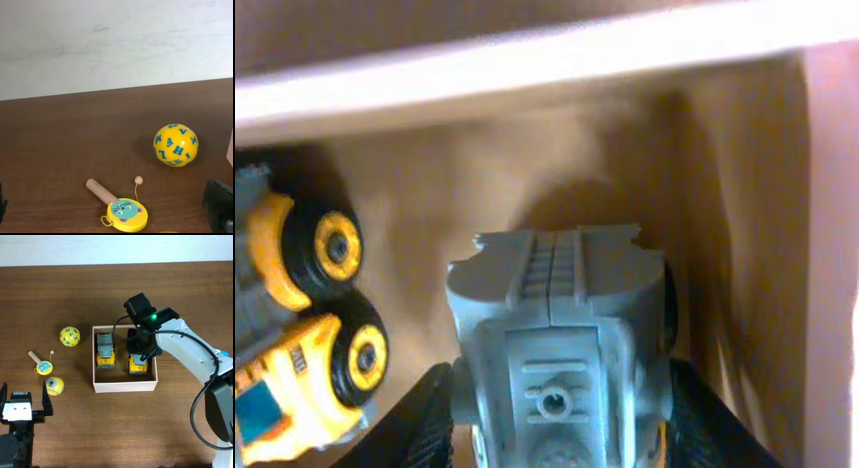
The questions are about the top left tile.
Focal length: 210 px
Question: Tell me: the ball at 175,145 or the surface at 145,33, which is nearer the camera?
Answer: ball at 175,145

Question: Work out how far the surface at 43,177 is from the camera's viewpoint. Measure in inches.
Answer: 13.8

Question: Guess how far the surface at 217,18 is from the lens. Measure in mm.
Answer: 560

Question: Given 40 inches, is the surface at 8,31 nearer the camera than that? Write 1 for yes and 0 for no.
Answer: 1

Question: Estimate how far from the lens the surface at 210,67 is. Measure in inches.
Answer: 24.3

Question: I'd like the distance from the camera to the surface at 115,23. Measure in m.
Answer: 0.560

